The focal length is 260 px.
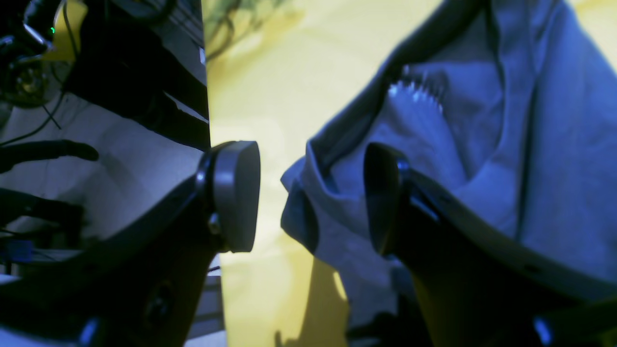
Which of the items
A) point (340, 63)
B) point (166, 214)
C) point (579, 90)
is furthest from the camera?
point (340, 63)

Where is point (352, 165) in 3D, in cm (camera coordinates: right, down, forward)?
(3.5, -0.7, 21.2)

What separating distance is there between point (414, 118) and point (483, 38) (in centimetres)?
8.4

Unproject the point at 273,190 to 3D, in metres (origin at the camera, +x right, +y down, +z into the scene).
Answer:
(-0.034, 0.016, 0.250)

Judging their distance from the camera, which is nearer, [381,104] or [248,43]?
[381,104]

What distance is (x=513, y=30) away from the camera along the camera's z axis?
0.183m

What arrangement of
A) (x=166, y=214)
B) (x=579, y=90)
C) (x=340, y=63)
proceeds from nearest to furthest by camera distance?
(x=166, y=214), (x=579, y=90), (x=340, y=63)

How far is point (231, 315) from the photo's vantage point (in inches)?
9.01

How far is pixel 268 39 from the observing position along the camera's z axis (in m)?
0.324

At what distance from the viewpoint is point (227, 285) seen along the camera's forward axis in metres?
0.240

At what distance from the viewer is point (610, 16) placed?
170 mm

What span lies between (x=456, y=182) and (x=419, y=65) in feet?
0.317

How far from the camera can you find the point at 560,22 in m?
0.169

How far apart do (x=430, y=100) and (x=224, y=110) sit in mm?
230

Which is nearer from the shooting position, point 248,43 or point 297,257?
point 297,257

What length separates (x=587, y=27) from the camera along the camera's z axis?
0.174m

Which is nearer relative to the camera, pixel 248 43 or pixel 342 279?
pixel 342 279

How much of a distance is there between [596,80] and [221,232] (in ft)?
0.761

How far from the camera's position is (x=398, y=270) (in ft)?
0.573

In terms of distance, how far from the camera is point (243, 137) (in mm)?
291

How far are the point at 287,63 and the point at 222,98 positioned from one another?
0.094m

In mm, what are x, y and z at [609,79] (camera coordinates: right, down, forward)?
(183, -58, 157)

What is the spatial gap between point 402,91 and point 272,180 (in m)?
0.138
